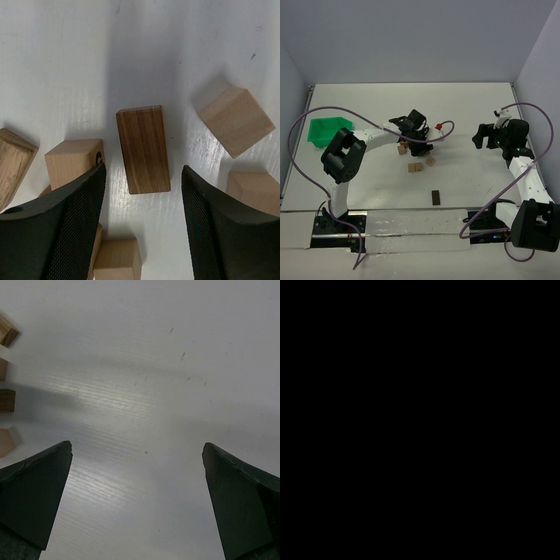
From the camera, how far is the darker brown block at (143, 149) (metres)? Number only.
0.152
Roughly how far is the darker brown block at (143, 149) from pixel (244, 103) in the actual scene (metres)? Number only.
0.067
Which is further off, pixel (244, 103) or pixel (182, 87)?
pixel (182, 87)
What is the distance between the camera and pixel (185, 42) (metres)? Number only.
0.143
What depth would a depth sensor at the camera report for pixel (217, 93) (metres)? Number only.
0.150
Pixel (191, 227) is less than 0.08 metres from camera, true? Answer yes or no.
No.
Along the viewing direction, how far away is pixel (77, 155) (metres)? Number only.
0.142
